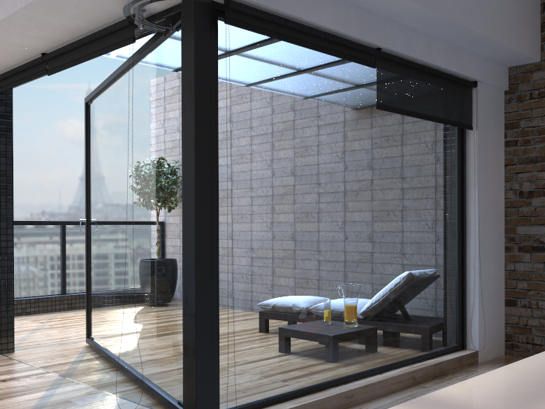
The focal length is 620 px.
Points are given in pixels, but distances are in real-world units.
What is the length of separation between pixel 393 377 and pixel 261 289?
3.99ft

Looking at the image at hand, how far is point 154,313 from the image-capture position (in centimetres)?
356

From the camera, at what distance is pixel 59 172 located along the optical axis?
41.3 metres

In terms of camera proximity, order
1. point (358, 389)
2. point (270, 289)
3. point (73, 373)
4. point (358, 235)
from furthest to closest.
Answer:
point (73, 373)
point (358, 235)
point (358, 389)
point (270, 289)

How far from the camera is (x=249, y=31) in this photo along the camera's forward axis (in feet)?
10.7

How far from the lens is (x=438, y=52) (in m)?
4.29

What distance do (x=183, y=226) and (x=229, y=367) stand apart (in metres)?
0.76

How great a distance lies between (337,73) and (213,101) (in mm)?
1038

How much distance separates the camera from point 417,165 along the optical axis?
172 inches

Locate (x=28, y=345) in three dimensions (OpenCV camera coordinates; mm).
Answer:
(-2049, 1182, 5176)

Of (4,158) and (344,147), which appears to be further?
(4,158)

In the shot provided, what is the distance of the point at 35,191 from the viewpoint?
134 feet

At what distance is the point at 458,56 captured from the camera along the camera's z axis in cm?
448

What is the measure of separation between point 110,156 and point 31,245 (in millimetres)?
3186

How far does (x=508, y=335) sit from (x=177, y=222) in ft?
10.3

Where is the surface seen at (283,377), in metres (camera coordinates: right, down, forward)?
(0.06, 0.95, 3.37)

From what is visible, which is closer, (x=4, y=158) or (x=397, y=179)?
(x=397, y=179)

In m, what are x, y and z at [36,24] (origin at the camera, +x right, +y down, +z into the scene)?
(-1.28, -0.97, 3.40)

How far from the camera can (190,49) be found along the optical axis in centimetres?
298

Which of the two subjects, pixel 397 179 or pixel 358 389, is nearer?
pixel 358 389

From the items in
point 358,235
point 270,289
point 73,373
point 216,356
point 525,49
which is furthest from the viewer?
point 525,49

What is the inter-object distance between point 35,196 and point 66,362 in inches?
1532

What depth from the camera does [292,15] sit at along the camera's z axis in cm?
326
